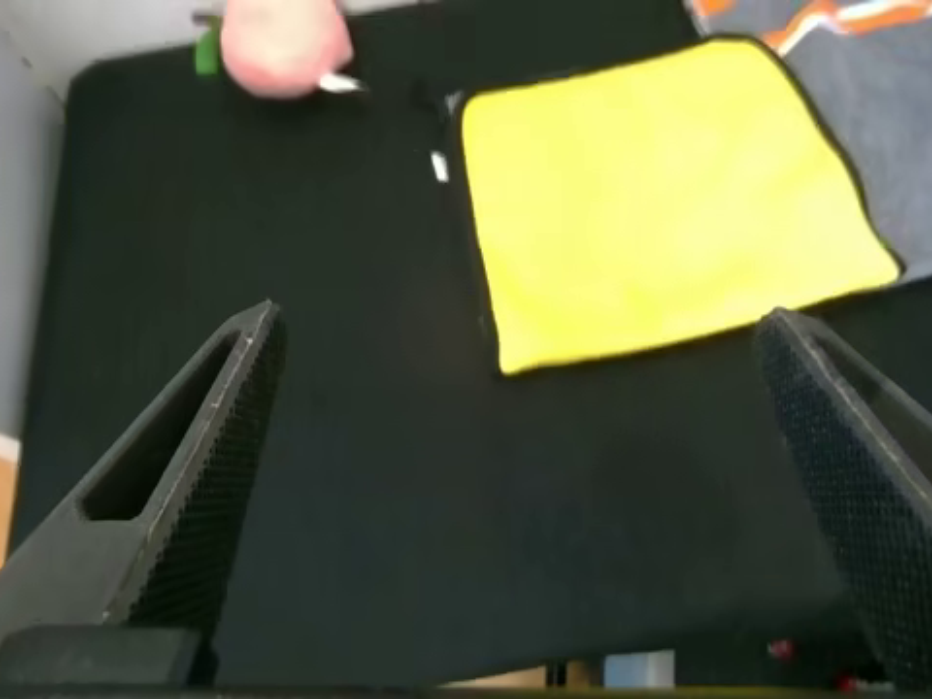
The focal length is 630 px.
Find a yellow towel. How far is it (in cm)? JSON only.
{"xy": [672, 220], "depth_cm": 48.5}
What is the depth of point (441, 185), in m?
0.527
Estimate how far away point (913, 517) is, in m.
0.076
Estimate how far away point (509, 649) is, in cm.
38.0
